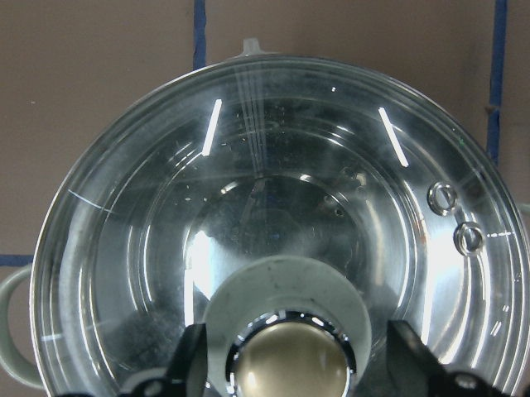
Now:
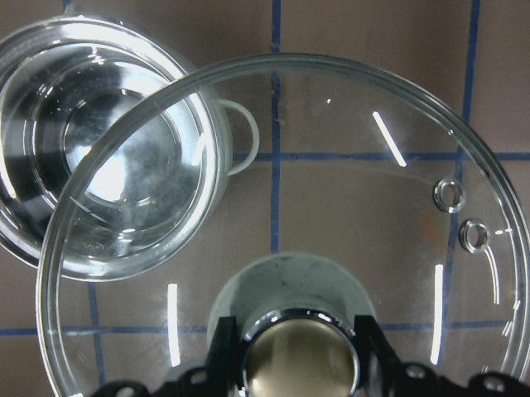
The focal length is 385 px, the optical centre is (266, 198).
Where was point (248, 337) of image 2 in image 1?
moved
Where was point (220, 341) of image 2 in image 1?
on the gripper
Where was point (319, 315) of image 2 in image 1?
moved
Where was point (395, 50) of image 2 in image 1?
out of view
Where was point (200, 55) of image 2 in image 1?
hidden
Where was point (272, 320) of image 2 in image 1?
moved
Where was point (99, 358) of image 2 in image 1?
out of view
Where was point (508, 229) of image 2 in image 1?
moved
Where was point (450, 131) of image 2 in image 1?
moved
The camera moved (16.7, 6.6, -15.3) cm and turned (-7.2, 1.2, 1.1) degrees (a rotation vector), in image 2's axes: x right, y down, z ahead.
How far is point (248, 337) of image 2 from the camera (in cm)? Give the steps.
Match in image 1: it moved, so can't triangulate
Estimated depth ~ 13.2 cm
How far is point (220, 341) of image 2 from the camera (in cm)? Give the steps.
Match in image 1: it moves with the camera, so can't triangulate
Estimated depth ~ 13.5 cm
